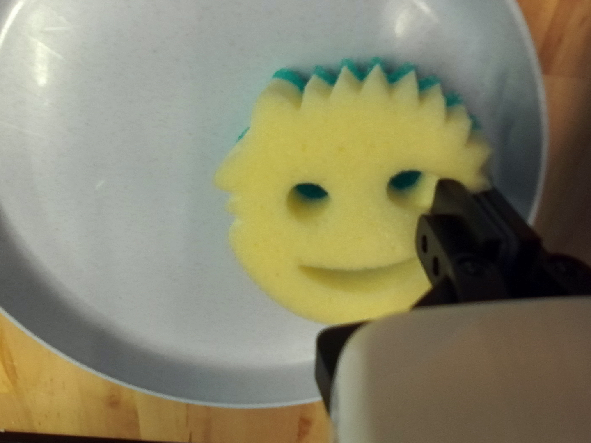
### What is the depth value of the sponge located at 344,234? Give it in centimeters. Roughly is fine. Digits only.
16

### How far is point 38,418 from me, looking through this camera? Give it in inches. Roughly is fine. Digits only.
11

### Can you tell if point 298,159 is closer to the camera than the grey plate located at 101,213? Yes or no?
yes

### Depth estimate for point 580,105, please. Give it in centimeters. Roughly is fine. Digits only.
18

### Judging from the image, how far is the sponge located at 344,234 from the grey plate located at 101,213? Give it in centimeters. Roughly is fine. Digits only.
12

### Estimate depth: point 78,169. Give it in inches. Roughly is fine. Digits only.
8

